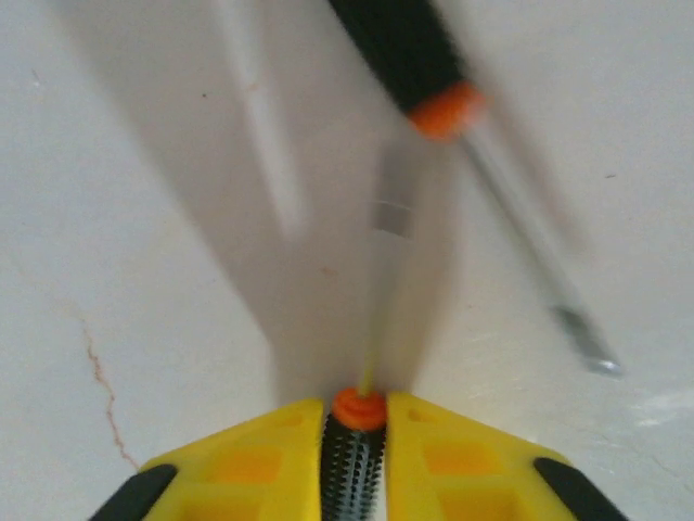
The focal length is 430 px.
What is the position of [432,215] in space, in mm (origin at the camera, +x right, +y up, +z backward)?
(15, 8, -78)

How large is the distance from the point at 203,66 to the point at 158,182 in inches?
1.01

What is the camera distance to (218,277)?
0.093 m

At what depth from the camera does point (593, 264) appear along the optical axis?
0.073 metres

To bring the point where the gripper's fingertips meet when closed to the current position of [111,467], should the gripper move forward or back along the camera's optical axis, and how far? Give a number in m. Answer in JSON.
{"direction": "forward", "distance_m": 0.027}

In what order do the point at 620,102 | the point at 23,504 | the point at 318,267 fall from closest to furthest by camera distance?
the point at 620,102, the point at 318,267, the point at 23,504

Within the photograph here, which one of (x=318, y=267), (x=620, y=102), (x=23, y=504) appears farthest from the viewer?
(x=23, y=504)

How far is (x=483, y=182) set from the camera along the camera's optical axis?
74 millimetres

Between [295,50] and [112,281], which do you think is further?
[112,281]

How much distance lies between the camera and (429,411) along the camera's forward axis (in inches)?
3.20

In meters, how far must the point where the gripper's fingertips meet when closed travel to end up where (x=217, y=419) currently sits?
0.036

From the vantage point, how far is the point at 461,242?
78 mm

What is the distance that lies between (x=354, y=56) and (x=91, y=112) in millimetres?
58

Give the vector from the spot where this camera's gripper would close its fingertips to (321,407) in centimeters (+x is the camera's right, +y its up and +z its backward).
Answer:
(-0.7, 0.6, 0.9)

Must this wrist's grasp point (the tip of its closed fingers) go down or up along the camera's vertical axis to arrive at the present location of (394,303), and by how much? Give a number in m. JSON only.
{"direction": "up", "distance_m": 0.026}

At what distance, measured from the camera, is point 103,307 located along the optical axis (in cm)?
10.4

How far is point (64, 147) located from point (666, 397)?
0.132 m

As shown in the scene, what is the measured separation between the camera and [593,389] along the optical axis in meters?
0.079

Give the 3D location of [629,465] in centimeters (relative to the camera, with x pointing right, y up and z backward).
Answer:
(5.5, -4.0, -8.2)

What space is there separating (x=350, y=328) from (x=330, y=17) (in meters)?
0.058

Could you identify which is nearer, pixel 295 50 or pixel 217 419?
pixel 295 50

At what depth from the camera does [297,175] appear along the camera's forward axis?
0.269ft

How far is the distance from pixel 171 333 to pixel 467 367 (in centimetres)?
6.8

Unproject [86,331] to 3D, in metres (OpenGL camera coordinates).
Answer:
(-0.066, -0.018, -0.107)

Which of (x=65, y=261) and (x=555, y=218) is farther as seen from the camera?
(x=65, y=261)

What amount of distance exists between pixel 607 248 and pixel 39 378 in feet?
0.464

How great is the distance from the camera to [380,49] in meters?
0.065
